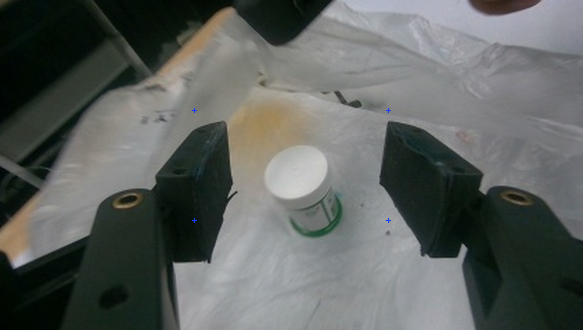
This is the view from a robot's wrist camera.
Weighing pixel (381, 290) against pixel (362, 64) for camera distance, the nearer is pixel (381, 290).
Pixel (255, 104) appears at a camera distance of 0.320 m.
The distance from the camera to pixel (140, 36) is 1.922 m.
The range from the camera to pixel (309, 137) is 0.271 m.
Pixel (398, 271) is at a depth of 0.183 m.
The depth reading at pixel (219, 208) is 0.095 m.
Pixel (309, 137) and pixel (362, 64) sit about 0.100 m from each other.
